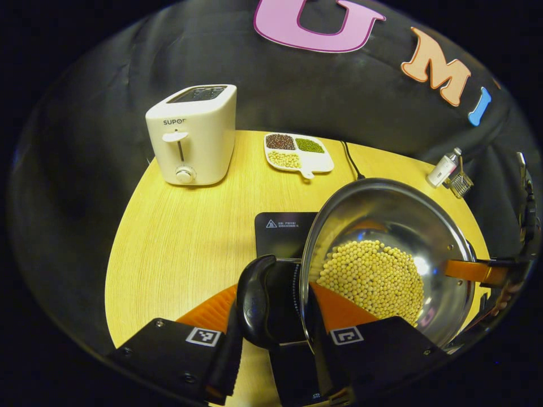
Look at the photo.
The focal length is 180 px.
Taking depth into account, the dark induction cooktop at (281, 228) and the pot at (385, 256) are 14 cm apart.
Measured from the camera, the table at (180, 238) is 23 cm away.
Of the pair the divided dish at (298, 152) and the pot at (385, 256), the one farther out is the divided dish.
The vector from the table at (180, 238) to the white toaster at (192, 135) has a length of 16 cm.
